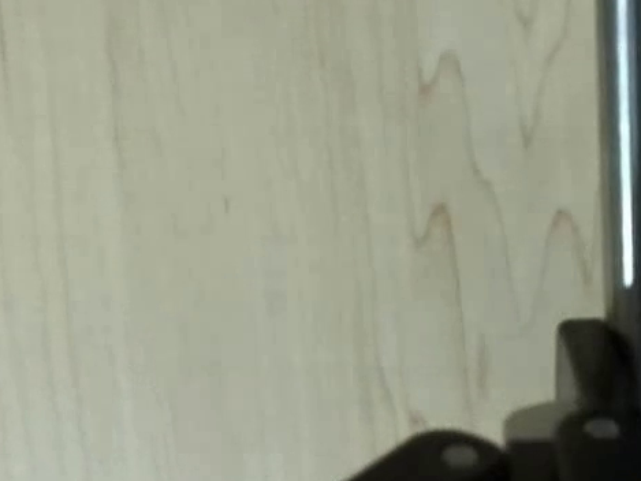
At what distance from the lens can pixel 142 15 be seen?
0.25m

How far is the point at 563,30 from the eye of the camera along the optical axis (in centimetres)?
24.3

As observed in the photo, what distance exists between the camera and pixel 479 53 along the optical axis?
24.6 cm

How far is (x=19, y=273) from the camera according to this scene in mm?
261

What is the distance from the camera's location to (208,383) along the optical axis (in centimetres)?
26.2

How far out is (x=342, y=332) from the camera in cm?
25.7

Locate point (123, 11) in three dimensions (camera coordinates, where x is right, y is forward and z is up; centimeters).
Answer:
(-4.5, 25.0, 5.4)

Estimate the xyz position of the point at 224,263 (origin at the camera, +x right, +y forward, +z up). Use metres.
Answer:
(-0.023, 0.257, -0.006)

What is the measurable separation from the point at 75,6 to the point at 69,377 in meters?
0.09

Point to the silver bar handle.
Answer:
(636, 100)

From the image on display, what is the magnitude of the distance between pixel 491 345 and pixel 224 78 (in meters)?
0.09

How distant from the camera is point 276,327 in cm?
25.8

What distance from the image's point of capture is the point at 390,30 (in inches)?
9.69

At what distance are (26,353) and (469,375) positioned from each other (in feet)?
0.37

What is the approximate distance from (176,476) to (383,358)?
2.44 inches
